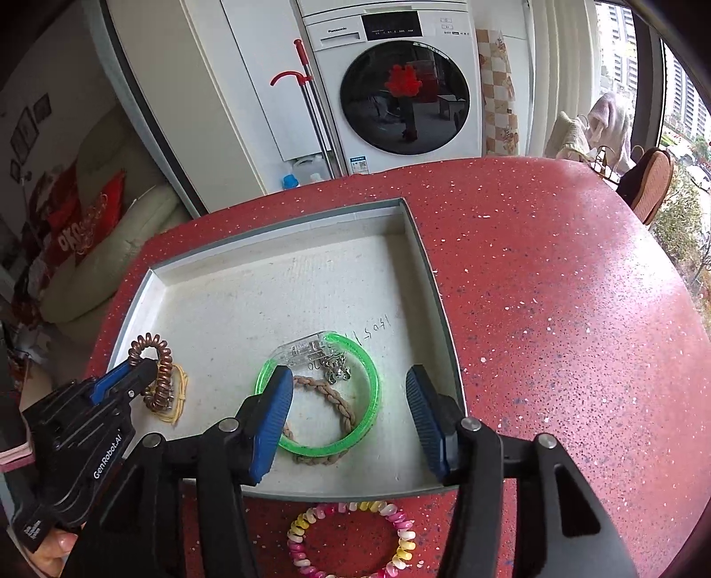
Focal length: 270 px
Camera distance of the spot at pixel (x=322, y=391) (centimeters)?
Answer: 16.3 centimeters
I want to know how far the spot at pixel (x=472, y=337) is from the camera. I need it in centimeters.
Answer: 17.0 centimeters
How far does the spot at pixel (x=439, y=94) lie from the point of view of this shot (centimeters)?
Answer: 76.6 centimeters
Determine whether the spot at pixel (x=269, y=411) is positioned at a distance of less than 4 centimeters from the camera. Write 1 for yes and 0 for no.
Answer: 0
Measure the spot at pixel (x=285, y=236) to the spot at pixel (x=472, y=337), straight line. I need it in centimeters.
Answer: 18.0 centimeters
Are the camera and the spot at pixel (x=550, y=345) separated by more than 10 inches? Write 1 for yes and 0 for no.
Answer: 0
